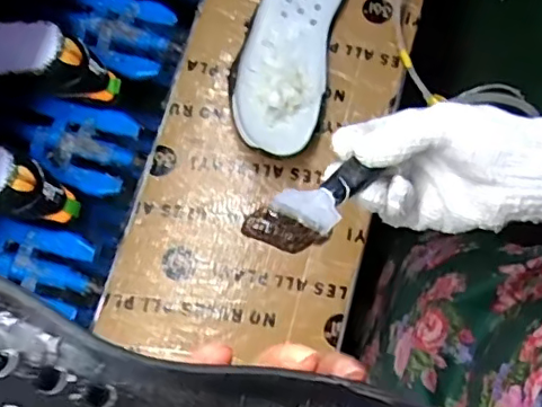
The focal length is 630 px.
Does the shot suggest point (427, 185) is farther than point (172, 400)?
Yes

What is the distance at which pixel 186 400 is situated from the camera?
22.5 centimetres

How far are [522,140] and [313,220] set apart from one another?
5.40 inches

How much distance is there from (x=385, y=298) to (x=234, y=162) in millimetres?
234

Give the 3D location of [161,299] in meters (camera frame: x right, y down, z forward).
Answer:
(-0.106, 0.092, 0.618)

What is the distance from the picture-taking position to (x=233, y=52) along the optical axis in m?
0.662

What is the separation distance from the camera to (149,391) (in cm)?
22.0

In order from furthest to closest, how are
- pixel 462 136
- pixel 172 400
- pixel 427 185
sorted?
pixel 427 185, pixel 462 136, pixel 172 400

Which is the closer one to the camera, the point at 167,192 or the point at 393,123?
the point at 393,123

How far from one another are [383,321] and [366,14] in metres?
0.329

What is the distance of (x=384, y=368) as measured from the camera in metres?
0.598

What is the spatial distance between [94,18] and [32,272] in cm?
28.8

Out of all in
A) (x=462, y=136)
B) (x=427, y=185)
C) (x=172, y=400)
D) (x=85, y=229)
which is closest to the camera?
(x=172, y=400)

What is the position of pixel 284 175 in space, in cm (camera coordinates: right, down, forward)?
(1.4, -2.9, 65.1)

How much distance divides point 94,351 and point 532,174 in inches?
11.11

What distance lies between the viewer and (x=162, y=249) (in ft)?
2.062

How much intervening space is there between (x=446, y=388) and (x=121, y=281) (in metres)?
0.314

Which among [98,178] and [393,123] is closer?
[393,123]

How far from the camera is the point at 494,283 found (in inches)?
20.95

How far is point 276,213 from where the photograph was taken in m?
0.365

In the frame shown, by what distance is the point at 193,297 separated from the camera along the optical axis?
2.039 feet

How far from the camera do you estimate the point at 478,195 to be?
39.5 cm

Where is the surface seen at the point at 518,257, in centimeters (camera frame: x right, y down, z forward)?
(21.1, 4.6, 54.2)
